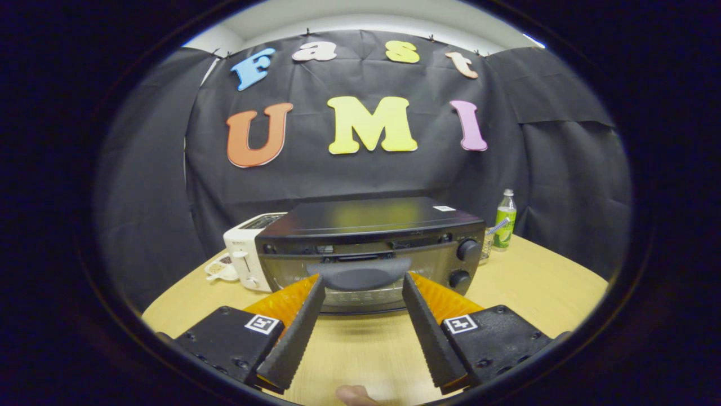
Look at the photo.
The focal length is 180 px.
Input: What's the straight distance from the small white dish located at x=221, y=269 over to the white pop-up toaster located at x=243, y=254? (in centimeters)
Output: 20.3 centimetres
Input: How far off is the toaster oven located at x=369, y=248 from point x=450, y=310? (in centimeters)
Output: 13.4 centimetres
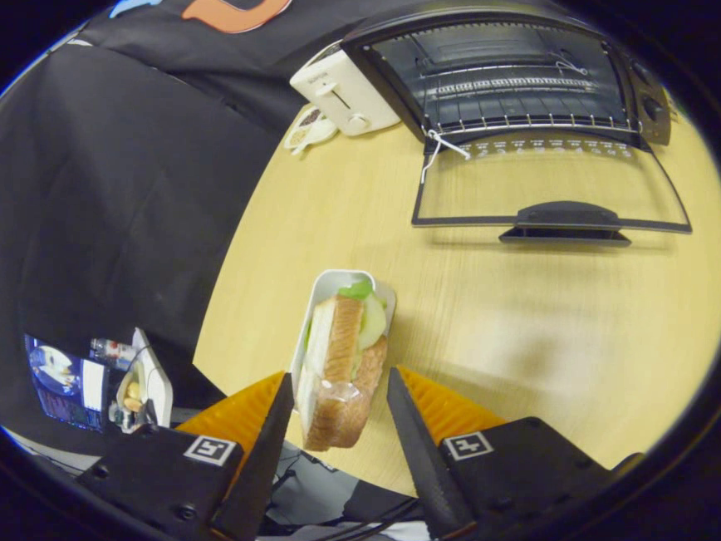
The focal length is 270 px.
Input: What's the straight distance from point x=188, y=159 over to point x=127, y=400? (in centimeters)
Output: 85.0 centimetres
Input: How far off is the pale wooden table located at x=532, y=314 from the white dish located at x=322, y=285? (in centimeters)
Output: 17.7 centimetres
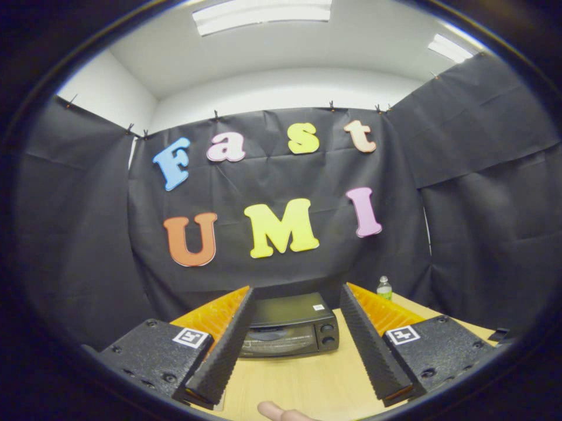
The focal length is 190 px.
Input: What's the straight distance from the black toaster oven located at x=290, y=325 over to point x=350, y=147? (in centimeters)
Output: 120.0 centimetres
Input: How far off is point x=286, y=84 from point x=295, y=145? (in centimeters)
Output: 89.9 centimetres
